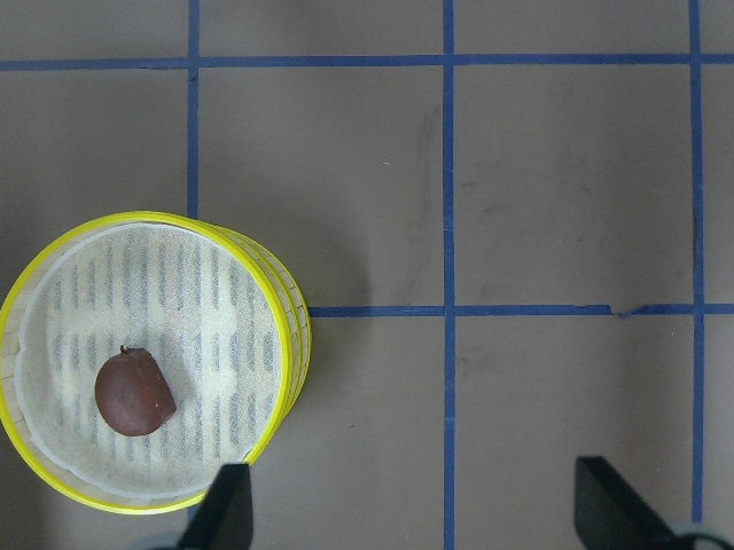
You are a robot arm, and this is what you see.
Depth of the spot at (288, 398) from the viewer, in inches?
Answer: 15.6 inches
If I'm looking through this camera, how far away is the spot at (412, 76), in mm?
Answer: 501 millimetres
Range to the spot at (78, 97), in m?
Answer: 0.502 metres
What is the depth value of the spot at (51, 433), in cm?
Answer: 40.7 centimetres
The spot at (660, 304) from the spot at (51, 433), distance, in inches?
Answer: 21.2 inches
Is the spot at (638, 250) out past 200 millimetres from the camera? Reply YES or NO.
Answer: YES
